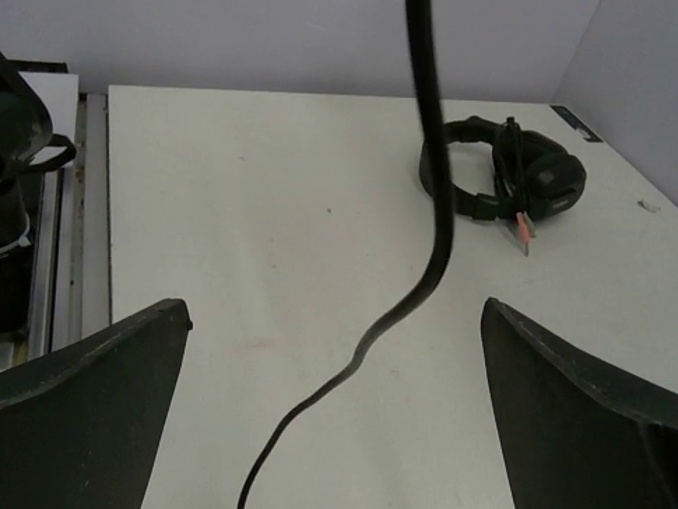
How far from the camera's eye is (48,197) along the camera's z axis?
0.508 metres

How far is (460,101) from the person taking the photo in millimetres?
825

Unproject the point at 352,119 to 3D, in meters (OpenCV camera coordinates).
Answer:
(0.019, -0.177, 0.720)

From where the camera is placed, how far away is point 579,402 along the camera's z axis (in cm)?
8.5

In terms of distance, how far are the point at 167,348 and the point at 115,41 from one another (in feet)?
2.086

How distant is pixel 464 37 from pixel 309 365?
1.919 ft

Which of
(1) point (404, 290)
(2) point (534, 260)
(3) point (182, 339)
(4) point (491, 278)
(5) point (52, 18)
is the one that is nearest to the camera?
(3) point (182, 339)

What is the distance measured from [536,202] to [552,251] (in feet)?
0.192

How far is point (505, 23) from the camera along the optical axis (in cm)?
79.4

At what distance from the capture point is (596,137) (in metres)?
0.828

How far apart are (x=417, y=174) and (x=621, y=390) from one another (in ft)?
1.903

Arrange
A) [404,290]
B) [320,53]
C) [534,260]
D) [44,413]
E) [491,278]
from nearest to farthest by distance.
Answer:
1. [44,413]
2. [404,290]
3. [491,278]
4. [534,260]
5. [320,53]

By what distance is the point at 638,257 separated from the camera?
2.003 ft

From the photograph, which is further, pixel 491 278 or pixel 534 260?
pixel 534 260

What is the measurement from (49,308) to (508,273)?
0.412 meters

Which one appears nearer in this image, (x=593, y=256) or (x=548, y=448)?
(x=548, y=448)

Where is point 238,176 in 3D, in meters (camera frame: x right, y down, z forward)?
(-0.105, -0.081, 0.578)

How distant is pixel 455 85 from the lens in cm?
84.4

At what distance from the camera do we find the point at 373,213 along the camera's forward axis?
0.578 m

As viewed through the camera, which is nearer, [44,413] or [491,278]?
[44,413]

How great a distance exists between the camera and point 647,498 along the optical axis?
0.065 m

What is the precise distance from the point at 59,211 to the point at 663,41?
2.522ft

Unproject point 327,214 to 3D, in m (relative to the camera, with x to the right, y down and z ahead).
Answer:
(-0.011, -0.041, 0.560)
